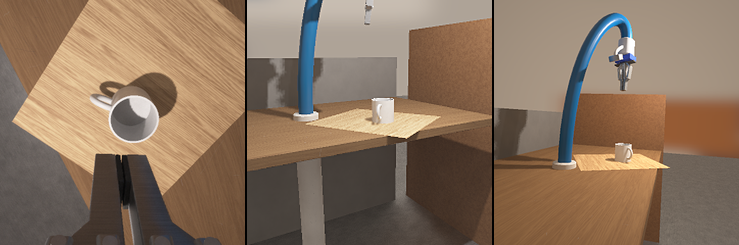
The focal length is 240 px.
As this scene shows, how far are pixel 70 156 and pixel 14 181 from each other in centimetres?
90.4

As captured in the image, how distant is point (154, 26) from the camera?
1.308 ft

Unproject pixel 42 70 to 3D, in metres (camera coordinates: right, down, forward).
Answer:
(-0.140, -0.091, 0.415)

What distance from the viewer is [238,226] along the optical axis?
0.531m

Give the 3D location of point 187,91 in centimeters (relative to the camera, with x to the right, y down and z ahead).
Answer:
(11.2, -5.4, 43.5)

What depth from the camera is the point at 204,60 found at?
0.419 meters

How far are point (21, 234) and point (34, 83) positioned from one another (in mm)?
1211

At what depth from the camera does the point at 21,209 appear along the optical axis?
1.274 meters

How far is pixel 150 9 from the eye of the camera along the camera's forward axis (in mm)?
390

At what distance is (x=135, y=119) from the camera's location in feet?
1.458

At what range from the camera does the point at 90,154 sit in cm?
47.0

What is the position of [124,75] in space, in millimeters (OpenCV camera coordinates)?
(4, -82, 422)

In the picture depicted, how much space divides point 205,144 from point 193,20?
0.218 metres

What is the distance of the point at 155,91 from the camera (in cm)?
43.3

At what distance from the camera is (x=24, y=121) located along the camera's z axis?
0.444m
